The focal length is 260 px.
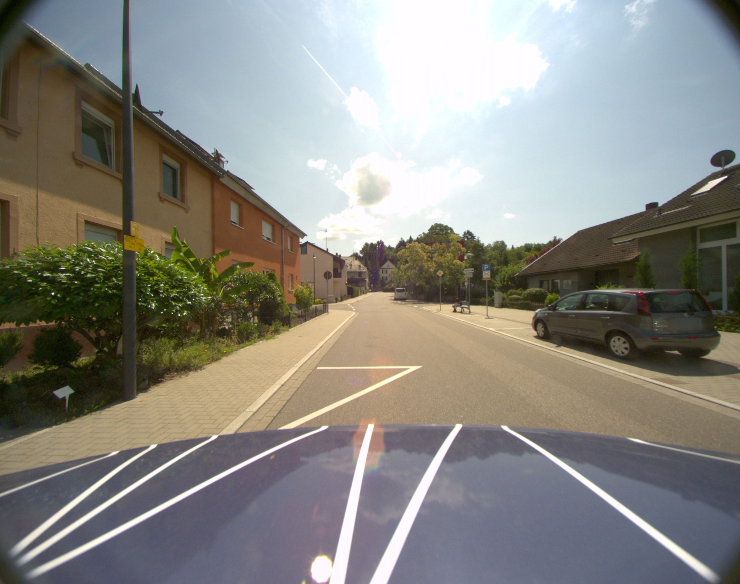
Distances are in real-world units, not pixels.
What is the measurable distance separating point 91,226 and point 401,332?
32.3 ft

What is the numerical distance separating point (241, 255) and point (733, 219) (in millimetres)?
21017

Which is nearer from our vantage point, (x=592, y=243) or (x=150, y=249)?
(x=150, y=249)

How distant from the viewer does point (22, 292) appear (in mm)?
3218

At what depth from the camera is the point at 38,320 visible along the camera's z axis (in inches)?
128

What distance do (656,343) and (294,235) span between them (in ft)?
66.9

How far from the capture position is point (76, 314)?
3.40 meters

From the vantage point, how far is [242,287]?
892cm

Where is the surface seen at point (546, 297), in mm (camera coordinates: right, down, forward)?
(12398, 204, 18397)

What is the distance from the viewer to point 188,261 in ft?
24.4

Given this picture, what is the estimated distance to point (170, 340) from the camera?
23.7 feet

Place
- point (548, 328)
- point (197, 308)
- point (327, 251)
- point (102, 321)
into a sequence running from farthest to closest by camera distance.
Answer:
point (327, 251), point (548, 328), point (197, 308), point (102, 321)

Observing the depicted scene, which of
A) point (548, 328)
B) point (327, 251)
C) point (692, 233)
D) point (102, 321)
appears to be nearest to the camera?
point (102, 321)

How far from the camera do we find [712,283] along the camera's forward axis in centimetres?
1232

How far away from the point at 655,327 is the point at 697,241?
12.5 m

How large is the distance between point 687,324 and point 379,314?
49.9 ft

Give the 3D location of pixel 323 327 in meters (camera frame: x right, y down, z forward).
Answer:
(-2.25, 1.53, 12.07)

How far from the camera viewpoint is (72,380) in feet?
15.0

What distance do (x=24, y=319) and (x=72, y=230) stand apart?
425 centimetres

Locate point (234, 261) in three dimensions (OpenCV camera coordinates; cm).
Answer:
(-649, -159, 1234)

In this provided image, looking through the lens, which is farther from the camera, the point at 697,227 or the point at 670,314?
the point at 697,227

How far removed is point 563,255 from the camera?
2330cm
